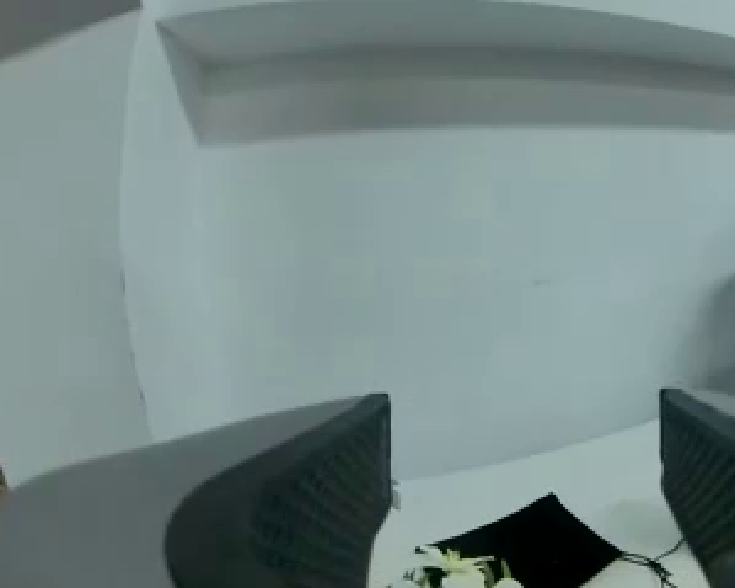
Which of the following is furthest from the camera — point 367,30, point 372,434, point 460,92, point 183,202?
point 183,202

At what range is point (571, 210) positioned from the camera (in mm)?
576

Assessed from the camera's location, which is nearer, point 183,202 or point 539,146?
point 539,146

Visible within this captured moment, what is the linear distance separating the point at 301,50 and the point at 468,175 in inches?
14.57

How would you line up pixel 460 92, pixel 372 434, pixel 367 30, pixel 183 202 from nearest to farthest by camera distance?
1. pixel 372 434
2. pixel 367 30
3. pixel 460 92
4. pixel 183 202

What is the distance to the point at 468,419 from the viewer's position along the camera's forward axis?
652 millimetres

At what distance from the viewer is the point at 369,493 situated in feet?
0.303

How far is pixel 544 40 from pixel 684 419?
2.219ft

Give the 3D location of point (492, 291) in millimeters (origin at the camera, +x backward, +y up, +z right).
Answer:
(-616, 0, 209)

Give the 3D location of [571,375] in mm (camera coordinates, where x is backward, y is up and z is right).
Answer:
(-618, -166, 358)

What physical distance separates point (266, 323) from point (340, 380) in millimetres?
153

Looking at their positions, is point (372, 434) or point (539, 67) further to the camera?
point (539, 67)

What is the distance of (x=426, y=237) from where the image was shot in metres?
0.618

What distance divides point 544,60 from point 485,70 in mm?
121

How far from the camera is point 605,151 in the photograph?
0.549m

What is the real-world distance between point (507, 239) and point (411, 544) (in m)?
0.478

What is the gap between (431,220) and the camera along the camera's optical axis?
613 millimetres

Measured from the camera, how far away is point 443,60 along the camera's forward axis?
0.569 metres

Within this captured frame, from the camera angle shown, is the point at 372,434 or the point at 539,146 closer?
the point at 372,434

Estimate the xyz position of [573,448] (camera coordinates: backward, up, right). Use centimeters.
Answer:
(-55.4, -27.9, 32.0)

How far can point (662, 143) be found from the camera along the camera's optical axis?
1.727 feet

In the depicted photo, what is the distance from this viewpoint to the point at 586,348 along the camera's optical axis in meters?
0.608

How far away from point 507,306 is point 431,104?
0.379 metres
